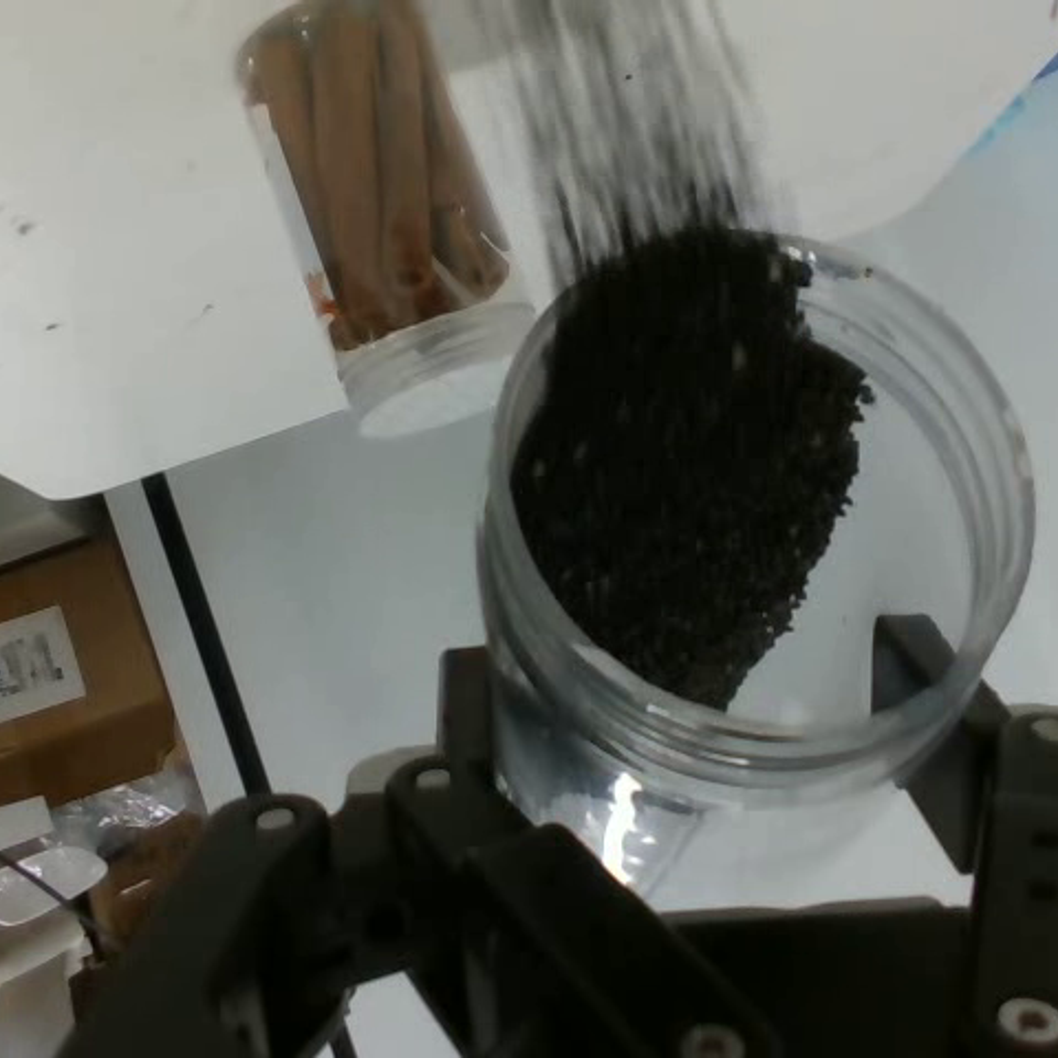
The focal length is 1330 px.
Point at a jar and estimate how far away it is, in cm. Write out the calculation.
Position in the image: (400, 241)
Opposite edges: (294, 242), (478, 174)
Apparent size = sqrt((478 - 294)^2 + (242 - 174)^2) = 196 px
Real size: about 5.8 cm
Depth = focal length * real size / apparent size = 1330 * 5.8 / 196 = 39.4 cm
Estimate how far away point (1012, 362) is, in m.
1.074
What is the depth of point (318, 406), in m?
0.825
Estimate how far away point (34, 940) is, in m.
1.763
